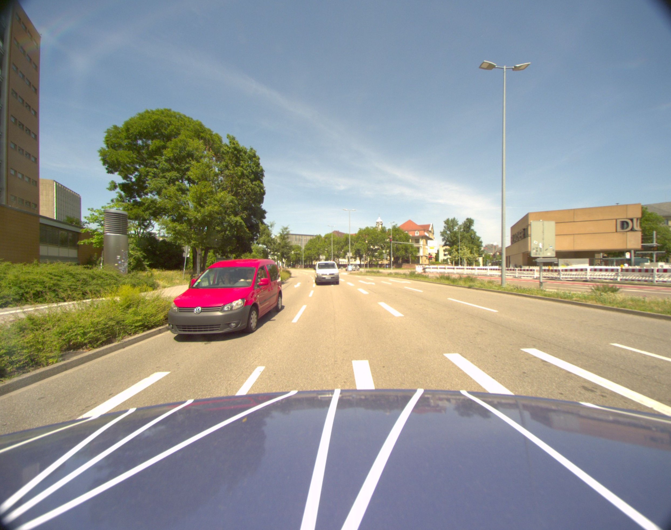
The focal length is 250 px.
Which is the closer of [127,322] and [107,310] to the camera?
[127,322]

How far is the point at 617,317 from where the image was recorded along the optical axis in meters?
6.71

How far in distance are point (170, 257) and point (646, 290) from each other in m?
46.7

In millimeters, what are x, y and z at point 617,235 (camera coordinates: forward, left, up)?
(25715, -29797, 3154)

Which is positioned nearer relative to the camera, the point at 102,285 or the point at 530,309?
the point at 530,309

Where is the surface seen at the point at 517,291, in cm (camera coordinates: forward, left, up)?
(1137, -850, -124)

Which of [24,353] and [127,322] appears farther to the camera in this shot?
[127,322]

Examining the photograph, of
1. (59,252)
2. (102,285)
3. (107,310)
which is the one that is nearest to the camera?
(107,310)

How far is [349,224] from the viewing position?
1870 inches

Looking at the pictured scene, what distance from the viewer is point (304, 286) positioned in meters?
20.2

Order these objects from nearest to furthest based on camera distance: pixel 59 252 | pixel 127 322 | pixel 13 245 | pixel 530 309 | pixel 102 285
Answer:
pixel 127 322
pixel 530 309
pixel 102 285
pixel 13 245
pixel 59 252

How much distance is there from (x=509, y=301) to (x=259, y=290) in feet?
31.8

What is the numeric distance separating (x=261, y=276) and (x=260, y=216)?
24.3 metres

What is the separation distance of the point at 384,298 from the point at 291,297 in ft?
16.7

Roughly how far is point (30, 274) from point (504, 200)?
21610 millimetres

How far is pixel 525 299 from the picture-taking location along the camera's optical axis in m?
9.98

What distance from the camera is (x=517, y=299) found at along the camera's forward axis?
10.4 metres

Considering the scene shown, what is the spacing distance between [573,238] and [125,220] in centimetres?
4045

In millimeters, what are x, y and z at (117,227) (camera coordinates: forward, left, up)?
(12699, 11221, 1948)

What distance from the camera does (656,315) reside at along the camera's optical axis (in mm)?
6169

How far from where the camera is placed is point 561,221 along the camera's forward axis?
91.4 feet

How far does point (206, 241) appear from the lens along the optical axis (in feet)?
31.0

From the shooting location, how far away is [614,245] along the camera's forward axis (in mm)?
25828
